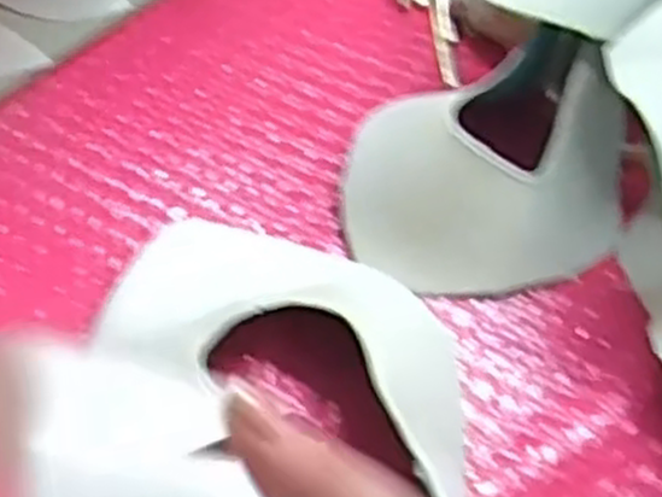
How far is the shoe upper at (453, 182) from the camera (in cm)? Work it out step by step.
Edges: (344, 168), (620, 168)
Actual size ~ 16.0 cm
Size in pixels = 620 - 344 = 276 px
Focal length ~ 950 px
Distance from the camera = focal length * actual size / size in pixels = 950 * 16.0 / 276 = 55.1 cm
